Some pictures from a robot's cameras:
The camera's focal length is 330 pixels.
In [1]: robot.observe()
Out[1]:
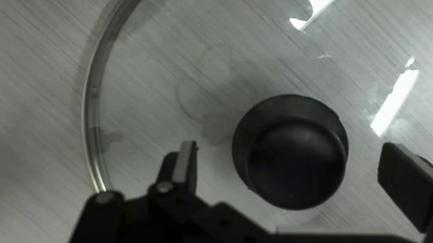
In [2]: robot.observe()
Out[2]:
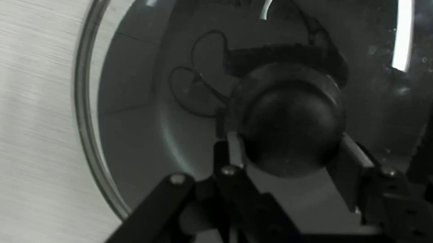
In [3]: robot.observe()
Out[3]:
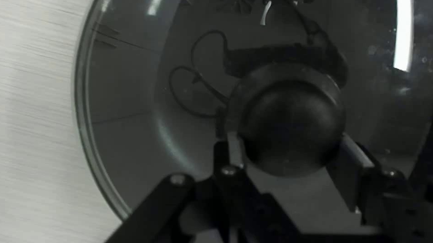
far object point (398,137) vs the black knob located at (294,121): point (398,137)
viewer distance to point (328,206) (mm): 213
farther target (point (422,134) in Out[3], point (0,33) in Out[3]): point (0,33) in Out[3]
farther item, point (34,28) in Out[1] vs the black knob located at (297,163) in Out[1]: point (34,28) in Out[1]
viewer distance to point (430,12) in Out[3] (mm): 185
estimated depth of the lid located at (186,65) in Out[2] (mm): 208
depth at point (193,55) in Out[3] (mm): 208
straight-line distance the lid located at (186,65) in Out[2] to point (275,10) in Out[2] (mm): 63
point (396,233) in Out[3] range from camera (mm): 87
